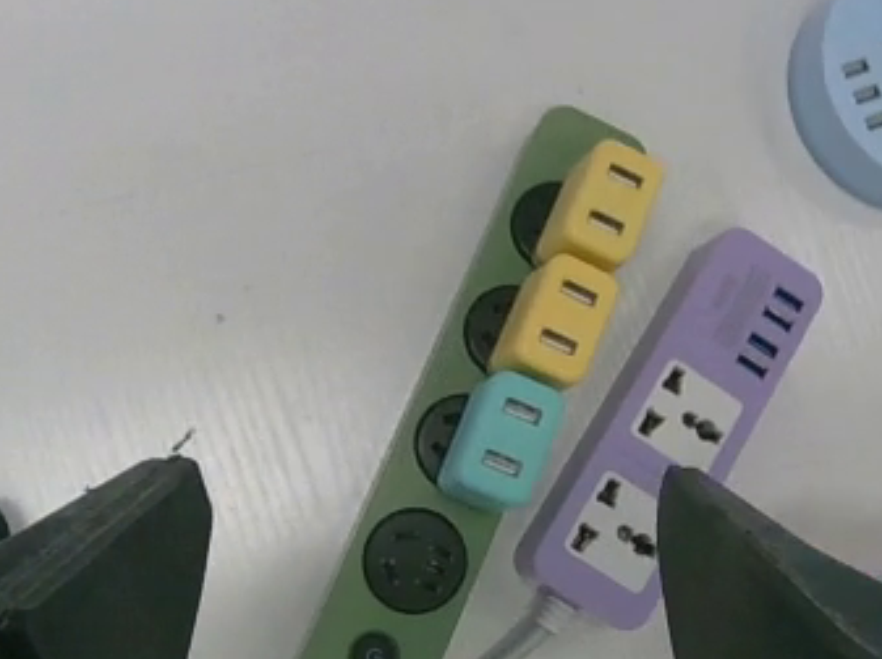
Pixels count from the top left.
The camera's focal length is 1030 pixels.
Measured along the approach axis, the fingertips are short of the green power strip by 80 millimeters.
Depth-wise, along the approach, the teal plug lies in front of the fingers by 104 millimeters.
The left-right offset of the green power strip with respect to the end effector is 18 millimeters to the left.
Horizontally, the teal plug is offset from the gripper to the right.
